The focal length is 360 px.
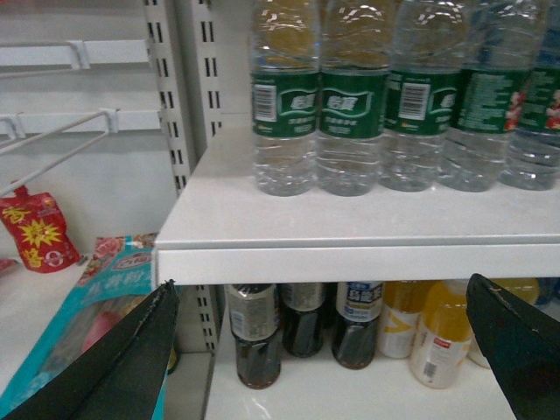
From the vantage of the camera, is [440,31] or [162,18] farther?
[162,18]

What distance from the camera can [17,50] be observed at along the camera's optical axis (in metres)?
0.482

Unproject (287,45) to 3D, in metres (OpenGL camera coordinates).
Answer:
(0.000, 0.143, -0.285)

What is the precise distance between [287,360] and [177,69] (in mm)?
487

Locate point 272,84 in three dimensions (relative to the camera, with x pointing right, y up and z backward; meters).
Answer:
(-0.013, 0.115, -0.296)

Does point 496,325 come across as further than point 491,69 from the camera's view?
No

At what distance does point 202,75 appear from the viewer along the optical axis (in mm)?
547

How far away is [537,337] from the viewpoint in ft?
0.249

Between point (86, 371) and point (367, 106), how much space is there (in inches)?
11.36

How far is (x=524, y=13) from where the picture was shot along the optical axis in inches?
11.23

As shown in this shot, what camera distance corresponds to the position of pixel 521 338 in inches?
3.15

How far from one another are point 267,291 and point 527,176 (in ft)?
1.006

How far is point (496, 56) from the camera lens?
0.967 ft

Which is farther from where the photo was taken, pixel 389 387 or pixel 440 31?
pixel 389 387

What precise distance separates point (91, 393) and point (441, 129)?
0.339m

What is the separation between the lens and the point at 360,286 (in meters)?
0.436

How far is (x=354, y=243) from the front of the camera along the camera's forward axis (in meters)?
0.286

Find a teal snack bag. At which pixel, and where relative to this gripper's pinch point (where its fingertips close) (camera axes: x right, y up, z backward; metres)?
[95, 297], offset (-0.298, -0.097, -0.425)

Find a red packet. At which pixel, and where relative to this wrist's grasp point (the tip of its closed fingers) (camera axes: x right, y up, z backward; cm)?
(36, 233), offset (-44.6, -0.2, -50.4)
